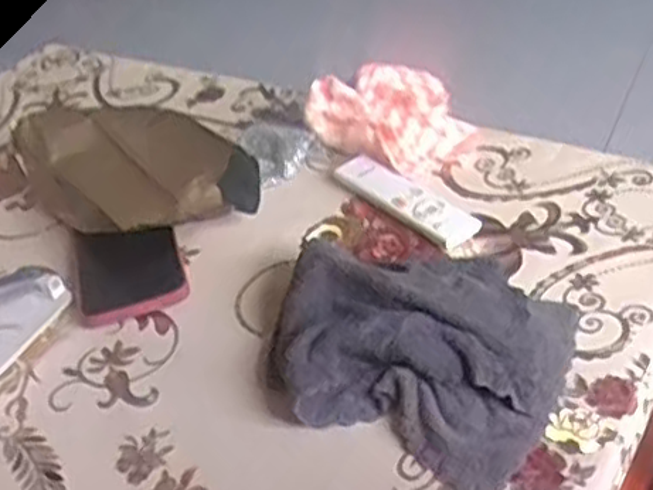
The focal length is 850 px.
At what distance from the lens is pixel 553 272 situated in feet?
2.00

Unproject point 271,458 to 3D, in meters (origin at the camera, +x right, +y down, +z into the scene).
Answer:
(-0.033, 0.126, 0.504)

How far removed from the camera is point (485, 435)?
48.4cm

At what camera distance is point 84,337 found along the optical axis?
609 millimetres

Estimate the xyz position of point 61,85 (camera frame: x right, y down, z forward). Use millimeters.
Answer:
(-290, -174, 942)

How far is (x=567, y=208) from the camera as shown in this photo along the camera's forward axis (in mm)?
655

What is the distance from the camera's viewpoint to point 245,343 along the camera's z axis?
58.7 centimetres

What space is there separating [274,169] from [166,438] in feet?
0.93

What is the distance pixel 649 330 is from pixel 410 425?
176 mm

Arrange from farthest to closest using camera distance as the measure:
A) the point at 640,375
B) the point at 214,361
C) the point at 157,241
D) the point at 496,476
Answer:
the point at 157,241 → the point at 214,361 → the point at 640,375 → the point at 496,476

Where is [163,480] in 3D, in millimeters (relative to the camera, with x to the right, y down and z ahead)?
(-96, 139, 503)

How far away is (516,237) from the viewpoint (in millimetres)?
631

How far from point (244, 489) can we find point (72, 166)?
33.3cm

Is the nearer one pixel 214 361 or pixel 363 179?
pixel 214 361

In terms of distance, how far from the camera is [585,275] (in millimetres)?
594

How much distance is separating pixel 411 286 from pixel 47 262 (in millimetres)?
314

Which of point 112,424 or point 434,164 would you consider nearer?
point 112,424

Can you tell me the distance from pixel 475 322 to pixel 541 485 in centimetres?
11.0

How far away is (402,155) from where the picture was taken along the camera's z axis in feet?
2.38

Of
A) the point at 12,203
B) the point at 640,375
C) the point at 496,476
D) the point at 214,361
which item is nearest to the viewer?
the point at 496,476

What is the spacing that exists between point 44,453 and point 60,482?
2.7 cm

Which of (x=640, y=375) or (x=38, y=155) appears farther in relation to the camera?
(x=38, y=155)

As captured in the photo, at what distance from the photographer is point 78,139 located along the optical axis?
716 mm
